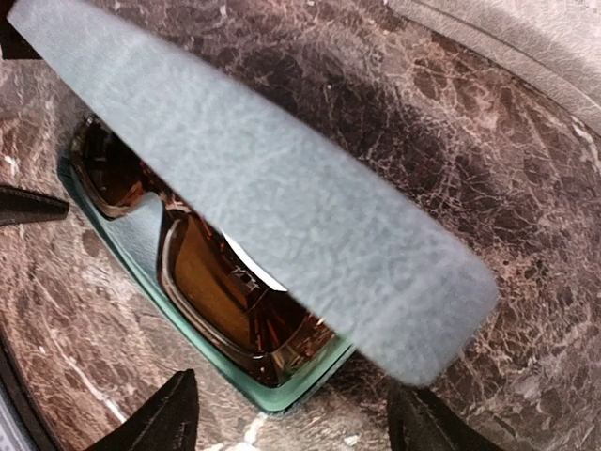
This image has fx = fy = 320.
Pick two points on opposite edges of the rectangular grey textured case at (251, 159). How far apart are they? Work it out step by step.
Physical size ≈ 1.6 cm
Endpoints: (205, 217), (288, 114)
Size in pixels = √((288 − 205)² + (217 − 114)²) = 132 px
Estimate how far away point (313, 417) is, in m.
0.113
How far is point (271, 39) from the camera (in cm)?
13.1
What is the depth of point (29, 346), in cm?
15.3
